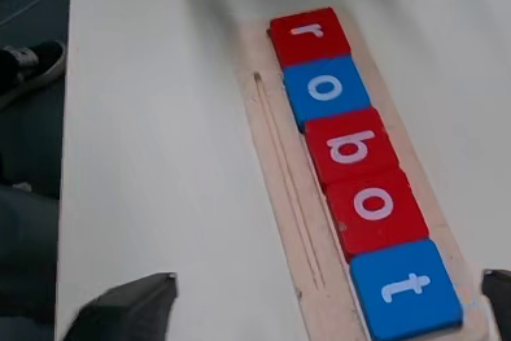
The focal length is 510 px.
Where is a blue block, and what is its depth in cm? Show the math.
Pixel: (409, 300)
Opposite edges: (394, 247), (418, 335)
Span in the image = √((418 - 394)² + (335 - 247)²) = 91 px
True span ≈ 2.8 cm
Depth = focal length · true span / span in the image = 510 · 2.8 / 91 = 15.7 cm
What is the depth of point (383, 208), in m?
0.17
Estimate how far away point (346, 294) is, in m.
0.16
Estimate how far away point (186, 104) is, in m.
0.20
